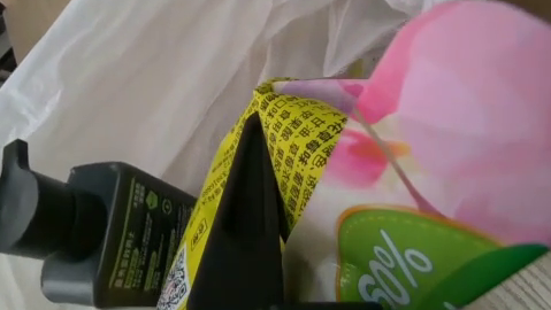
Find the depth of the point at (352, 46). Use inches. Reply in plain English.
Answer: Along the camera's viewing axis, the point at (352, 46) is 9.8 in out.
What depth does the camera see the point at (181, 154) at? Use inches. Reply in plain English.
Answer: In this image, the depth of the point at (181, 154) is roughly 9.7 in.
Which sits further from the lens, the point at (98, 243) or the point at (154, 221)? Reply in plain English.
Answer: Of the point at (154, 221) and the point at (98, 243), the one sitting further away is the point at (154, 221).
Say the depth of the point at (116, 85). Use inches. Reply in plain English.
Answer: From the lens, the point at (116, 85) is about 8.8 in away.
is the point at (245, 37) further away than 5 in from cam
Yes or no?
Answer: Yes.
